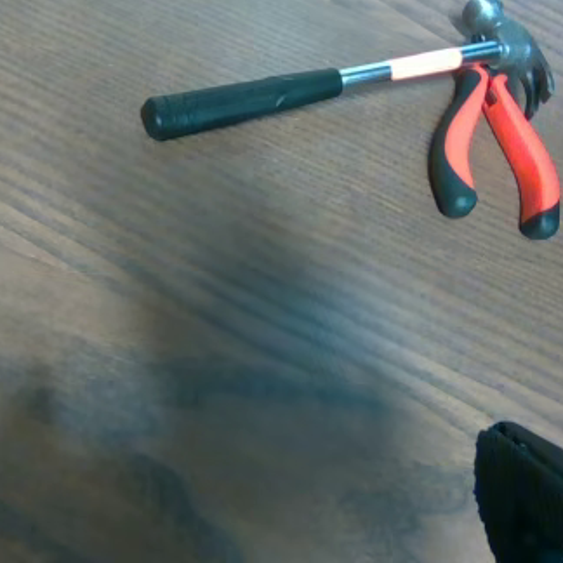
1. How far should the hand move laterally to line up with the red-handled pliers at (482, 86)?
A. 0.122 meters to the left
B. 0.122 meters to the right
B
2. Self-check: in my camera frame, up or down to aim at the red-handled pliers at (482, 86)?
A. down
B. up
B
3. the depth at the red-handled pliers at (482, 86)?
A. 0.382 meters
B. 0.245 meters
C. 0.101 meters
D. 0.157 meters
B
